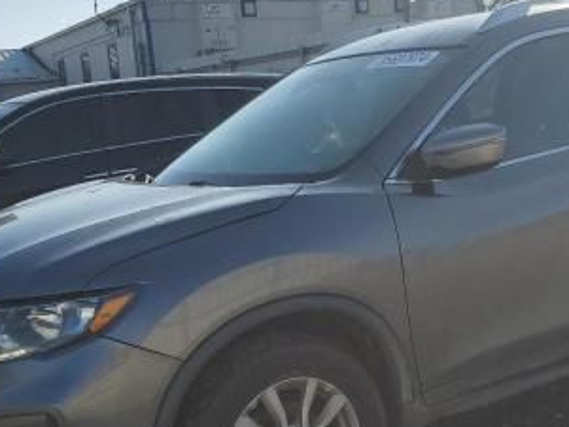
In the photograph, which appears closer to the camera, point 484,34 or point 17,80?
point 484,34

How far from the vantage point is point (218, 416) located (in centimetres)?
287

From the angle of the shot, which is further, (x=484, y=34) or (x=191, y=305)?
(x=484, y=34)

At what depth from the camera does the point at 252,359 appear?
9.64ft

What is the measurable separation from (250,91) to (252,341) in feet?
19.7

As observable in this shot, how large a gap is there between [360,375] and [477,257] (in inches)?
25.2

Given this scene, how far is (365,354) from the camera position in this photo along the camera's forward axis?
3.27 metres

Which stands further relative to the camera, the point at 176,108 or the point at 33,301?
the point at 176,108

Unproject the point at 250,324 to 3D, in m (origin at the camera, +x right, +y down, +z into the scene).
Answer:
(-0.11, 0.35, 2.94)

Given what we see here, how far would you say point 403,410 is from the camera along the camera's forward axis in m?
3.28

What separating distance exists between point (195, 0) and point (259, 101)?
91.9 ft

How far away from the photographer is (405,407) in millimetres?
3279

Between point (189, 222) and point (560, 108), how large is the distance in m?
1.73

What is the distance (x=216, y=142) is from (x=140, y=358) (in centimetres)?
168

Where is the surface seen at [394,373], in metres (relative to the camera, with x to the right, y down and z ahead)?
(0.39, 0.57, 3.24)

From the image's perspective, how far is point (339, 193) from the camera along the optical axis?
10.6ft

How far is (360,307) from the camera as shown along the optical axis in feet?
10.3

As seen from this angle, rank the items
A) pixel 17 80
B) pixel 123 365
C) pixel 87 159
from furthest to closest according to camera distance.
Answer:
pixel 17 80, pixel 87 159, pixel 123 365

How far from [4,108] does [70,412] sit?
6040 mm

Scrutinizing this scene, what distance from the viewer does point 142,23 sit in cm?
3081

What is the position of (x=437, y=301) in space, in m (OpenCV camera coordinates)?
(0.55, 0.32, 3.29)

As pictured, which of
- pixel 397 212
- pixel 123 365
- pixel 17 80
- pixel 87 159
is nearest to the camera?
pixel 123 365

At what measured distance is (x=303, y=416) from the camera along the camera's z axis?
3.05 m
